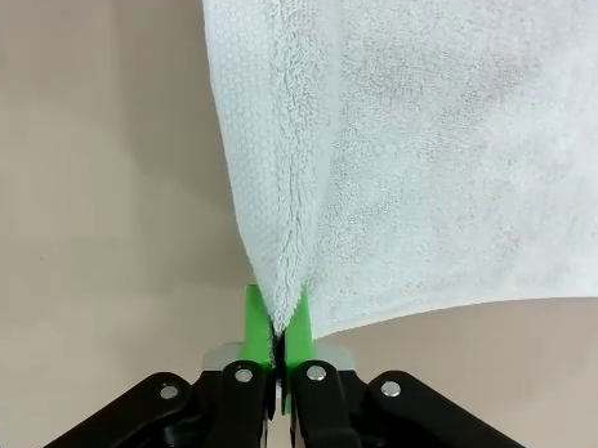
### If you measured straight from the point at [507, 197] to the point at [21, 192] with a ruler, what would you get? (in mm) Use a full sentence.
The segment joining the point at [507, 197] and the point at [21, 192] has a length of 210 millimetres.

### Which has the lower depth value, the point at [340, 147] or the point at [21, 192]? Use a full sentence.
The nearer to the camera, of the point at [340, 147] and the point at [21, 192], is the point at [340, 147].

### In the actual world, the point at [130, 119] is how far from the point at [344, 314]? (in mm) Use a full sentence.
Between the point at [130, 119] and the point at [344, 314], the distance is 123 millimetres.

### What distance is the point at [507, 197] from the camera at? (in mm) Use a full sentence.
From the look of it, the point at [507, 197] is 181 millimetres from the camera.

### So how far away from us is the point at [191, 162] in this picture? (in mm) Use a full sentence.
From the lens, the point at [191, 162] is about 185 millimetres away.

